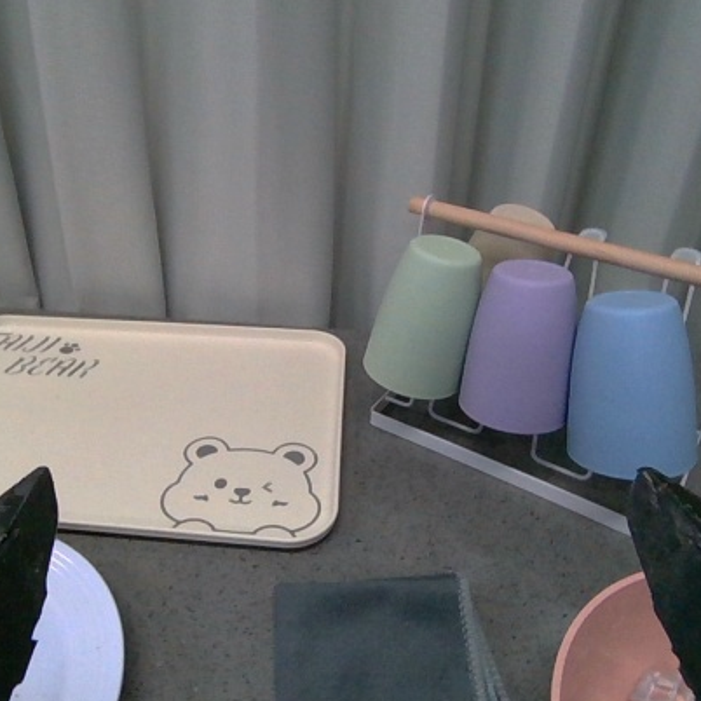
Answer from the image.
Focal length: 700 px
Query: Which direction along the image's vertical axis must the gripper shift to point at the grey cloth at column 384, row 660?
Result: down
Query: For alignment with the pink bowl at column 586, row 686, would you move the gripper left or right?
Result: right
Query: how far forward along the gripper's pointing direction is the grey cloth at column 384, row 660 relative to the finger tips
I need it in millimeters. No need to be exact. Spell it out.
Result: one hundred sixty-three millimetres
